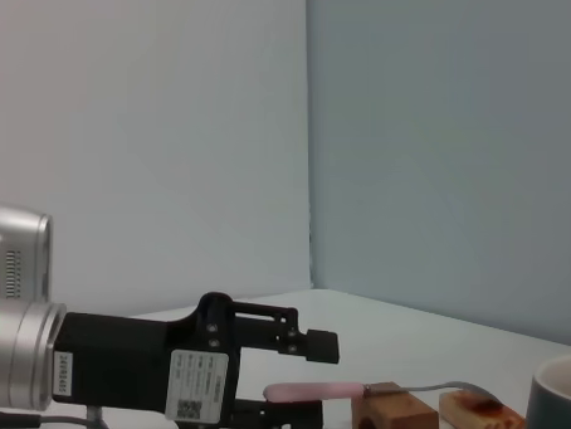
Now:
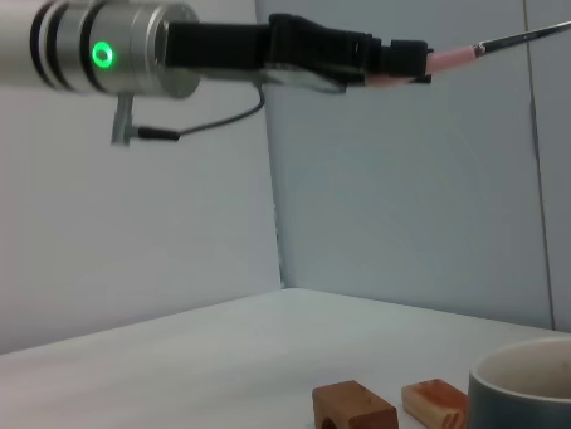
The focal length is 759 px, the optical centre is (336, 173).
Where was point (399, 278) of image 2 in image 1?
[432, 287]
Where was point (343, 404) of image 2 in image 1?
[385, 405]
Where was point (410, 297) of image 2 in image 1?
[442, 307]
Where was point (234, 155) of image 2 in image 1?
[274, 152]
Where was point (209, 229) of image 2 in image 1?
[244, 224]
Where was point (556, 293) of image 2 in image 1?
out of view
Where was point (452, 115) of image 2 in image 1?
[500, 126]
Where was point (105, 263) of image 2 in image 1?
[140, 249]
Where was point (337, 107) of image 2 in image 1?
[382, 111]
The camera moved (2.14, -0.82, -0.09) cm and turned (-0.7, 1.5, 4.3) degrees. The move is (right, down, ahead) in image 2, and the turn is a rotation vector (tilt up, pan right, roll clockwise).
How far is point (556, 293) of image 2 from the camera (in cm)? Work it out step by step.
Match in image 1: out of view, so can't triangulate
Depth ≈ 66.9 cm
